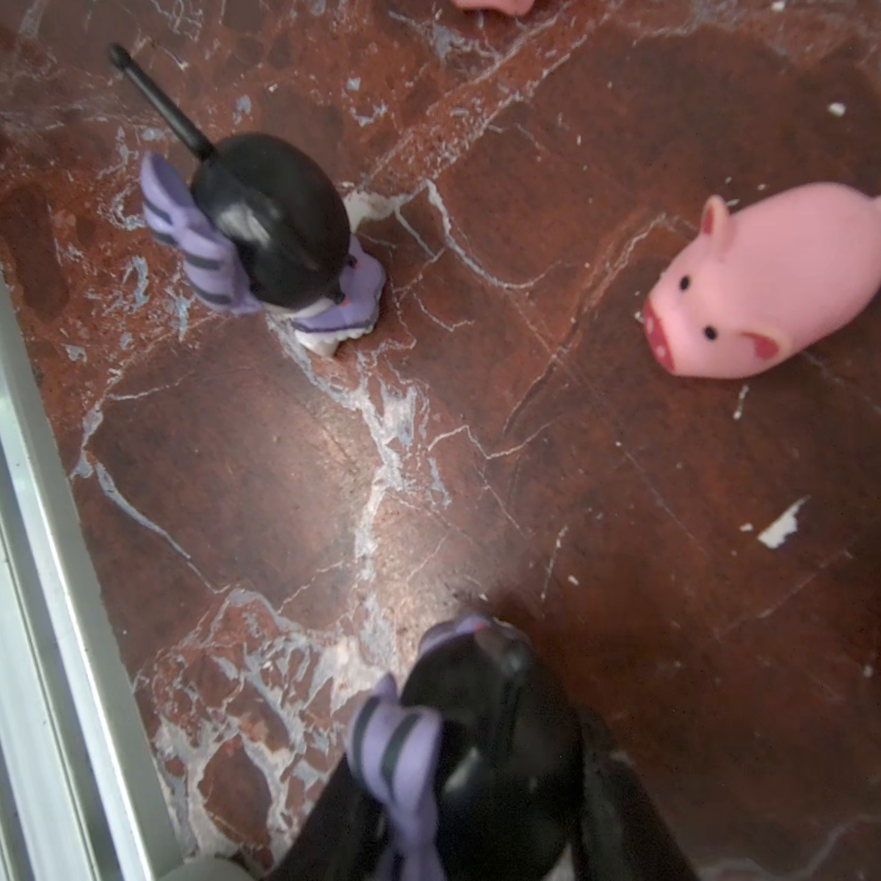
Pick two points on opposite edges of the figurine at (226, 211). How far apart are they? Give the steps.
Actual size: about 3.5 cm
Edge pixels: (189, 278), (271, 135)
Size in the image = sqrt((271 - 189)^2 + (278 - 135)^2) = 165 px
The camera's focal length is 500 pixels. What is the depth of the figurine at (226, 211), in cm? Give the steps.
Depth = focal length * actual size / size in the image = 500 * 3.5 / 165 = 10.6 cm
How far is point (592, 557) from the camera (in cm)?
12.4
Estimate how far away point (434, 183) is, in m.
0.144
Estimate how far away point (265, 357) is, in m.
0.150
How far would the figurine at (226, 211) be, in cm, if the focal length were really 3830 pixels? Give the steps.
Depth = focal length * actual size / size in the image = 3830 * 3.5 / 165 = 81.2 cm
